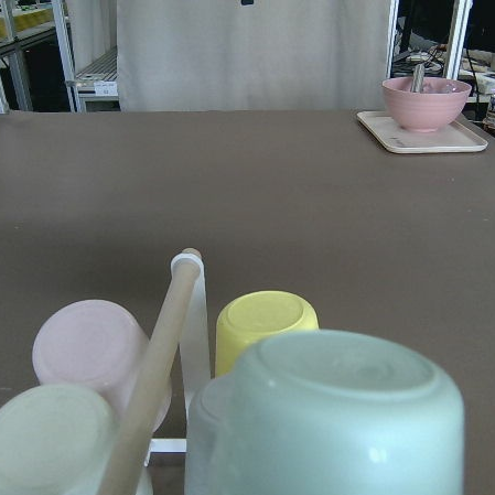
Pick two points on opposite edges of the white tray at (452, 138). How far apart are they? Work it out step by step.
True size ≈ 25.2 cm
Opposite edges: (368, 129), (486, 145)
Size in pixels = √((486 − 368)² + (145 − 129)²) = 119 px
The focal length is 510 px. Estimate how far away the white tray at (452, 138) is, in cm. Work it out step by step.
Distance from the camera = focal length × true size ÷ size in pixels = 510 × 25.2 ÷ 119 = 108.0 cm
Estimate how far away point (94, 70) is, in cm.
201.6
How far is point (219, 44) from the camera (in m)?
1.80
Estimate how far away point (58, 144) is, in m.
1.09
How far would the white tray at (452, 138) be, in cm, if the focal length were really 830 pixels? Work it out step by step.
Distance from the camera = focal length × true size ÷ size in pixels = 830 × 25.2 ÷ 119 = 175.8 cm
